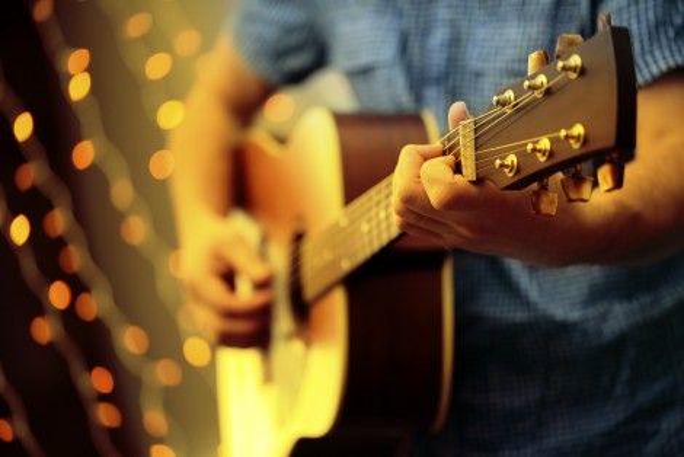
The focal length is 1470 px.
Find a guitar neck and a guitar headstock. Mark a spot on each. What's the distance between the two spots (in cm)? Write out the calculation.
Guitar neck: at (348, 240), depth: about 119.9 cm
Guitar headstock: at (556, 117), depth: about 92.6 cm
Difference across the image: about 15.3 cm
Depth difference = 119.9 - 92.6 = 27.3 cm
Distance = sqrt(difference across the image^2 + depth difference^2) = sqrt(15.3^2 + 27.3^2) = 31.3 cm
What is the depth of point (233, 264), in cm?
144.1
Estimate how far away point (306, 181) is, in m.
1.306
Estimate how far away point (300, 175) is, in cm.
131.7
